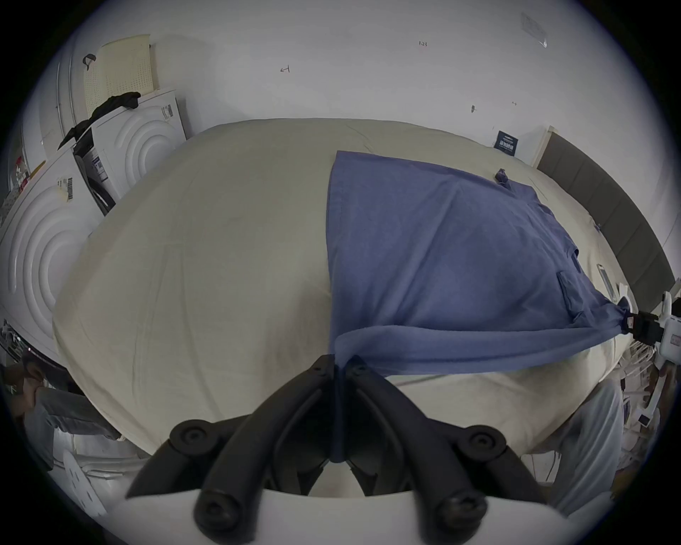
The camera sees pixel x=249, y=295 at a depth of 202mm.
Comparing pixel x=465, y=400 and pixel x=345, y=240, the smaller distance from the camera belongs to pixel x=465, y=400.
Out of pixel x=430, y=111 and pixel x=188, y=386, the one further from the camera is pixel x=430, y=111.
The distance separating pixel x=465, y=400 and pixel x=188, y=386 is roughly 259mm.
